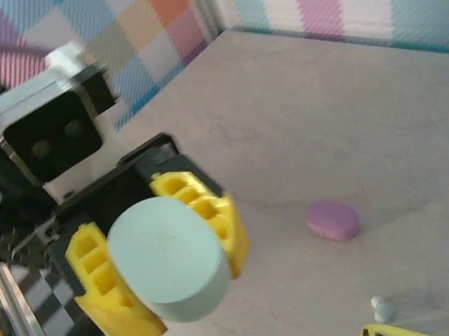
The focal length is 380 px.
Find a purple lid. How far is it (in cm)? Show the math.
Position in the image: (331, 219)
Edge pixels: (306, 213), (359, 226)
Apparent span = √((359 - 306)² + (226 - 213)²) = 55 px
Physical span ≈ 6.0 cm
Depth = focal length × physical span / apparent span = 380 × 6.0 / 55 = 41.5 cm
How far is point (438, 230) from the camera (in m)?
0.401
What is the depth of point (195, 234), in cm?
15.5
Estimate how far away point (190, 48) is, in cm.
92.3
